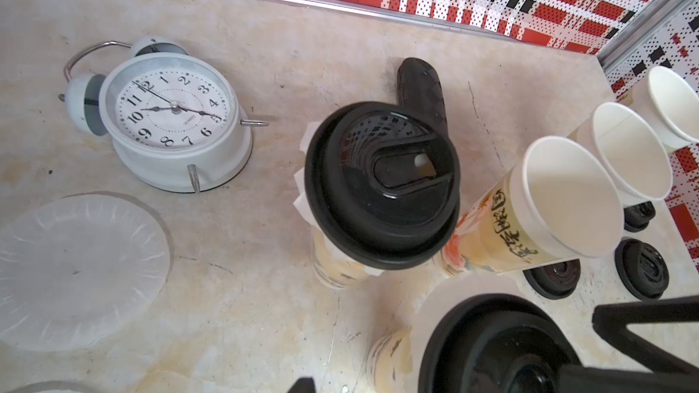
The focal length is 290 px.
<question>If this image were projected onto a thin translucent screen, which side of the lid at (501, 348) would the white alarm clock at (172, 116) seem to be on, left or right, to someone standing behind the screen?</question>
<answer>right</answer>
<question>Pushing a blind up over this picture from the bottom, which disappears first: the lid at (501, 348) or the black cylinder at (419, 88)?</question>
<answer>the lid</answer>
<question>With a left-right mirroring error, which side of the gripper would the white alarm clock at (172, 116) show up on in the camera image, left or right?</question>
<answer>right</answer>
<question>Turn the image a quarter turn counterclockwise. Which of the lid at (501, 348) or the white alarm clock at (172, 116) would then be further right?</question>
<answer>the lid</answer>
<question>In a nearest-first ordering of the lid at (501, 348) and the white alarm clock at (172, 116) by distance from the camera, would placing the white alarm clock at (172, 116) second be wrong or correct?</question>
<answer>correct</answer>
<question>If this photo were placed immediately to the left of another photo, would the lid at (501, 348) be closer to the join than to this photo's outer edge?</question>
<answer>yes</answer>
